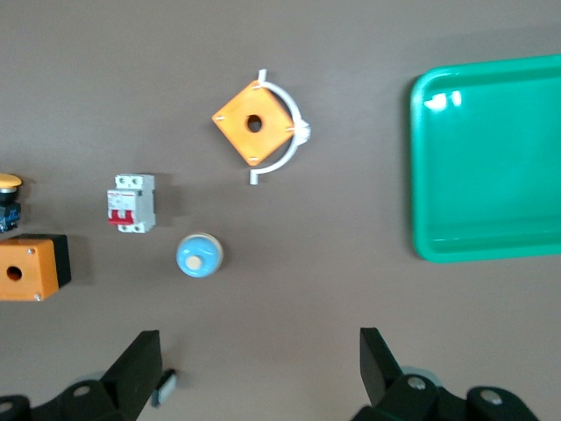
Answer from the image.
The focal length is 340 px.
| real distance the circuit breaker at (131, 197) to the orange box at (33, 259) | 7 inches |
| the green tray range from camera | 18 inches |
